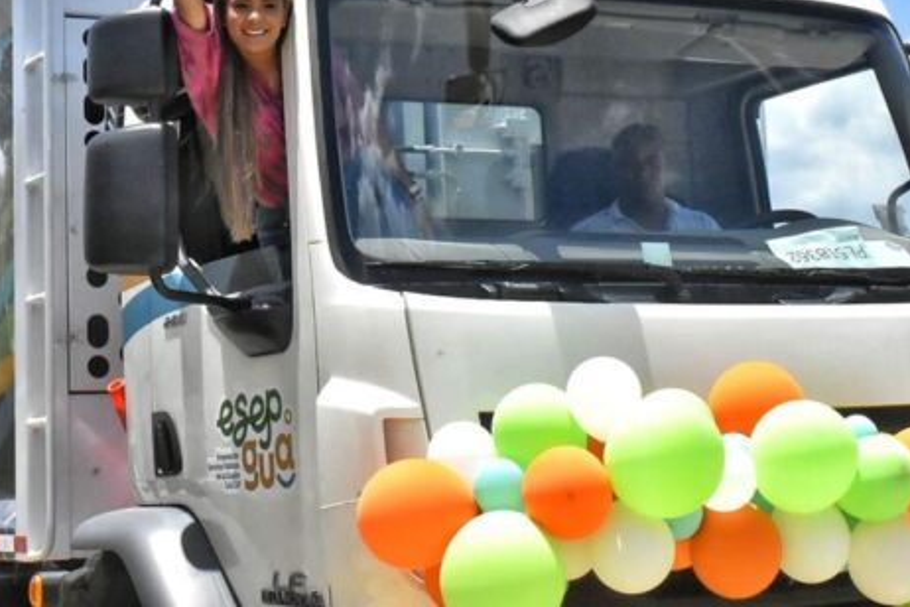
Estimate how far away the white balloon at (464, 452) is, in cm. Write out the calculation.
Edge pixels: (438, 429), (488, 461)
Physical span ≈ 12.1 cm
Span in pixels = sqrt((488 - 438)^2 + (461 - 429)^2) = 59 px
Focal length ≈ 1710 px
Distance from the camera = focal length * physical span / span in pixels = 1710 * 12.1 / 59 = 350.7 cm
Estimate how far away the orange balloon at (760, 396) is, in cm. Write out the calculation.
Edge pixels: (716, 423), (789, 371)
Physical span ≈ 19.3 cm
Span in pixels = sqrt((789 - 716)^2 + (423 - 371)^2) = 90 px
Distance from the camera = focal length * physical span / span in pixels = 1710 * 19.3 / 90 = 366.7 cm
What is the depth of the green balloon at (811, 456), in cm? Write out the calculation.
Edge pixels: (805, 399), (805, 514)
Physical span ≈ 23.0 cm
Span in pixels = 514 - 399 = 115 px
Distance from the camera = focal length * physical span / span in pixels = 1710 * 23.0 / 115 = 342.0 cm
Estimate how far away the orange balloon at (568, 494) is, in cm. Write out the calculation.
Edge pixels: (568, 446), (568, 540)
Physical span ≈ 18.5 cm
Span in pixels = 540 - 446 = 94 px
Distance from the camera = focal length * physical span / span in pixels = 1710 * 18.5 / 94 = 336.5 cm
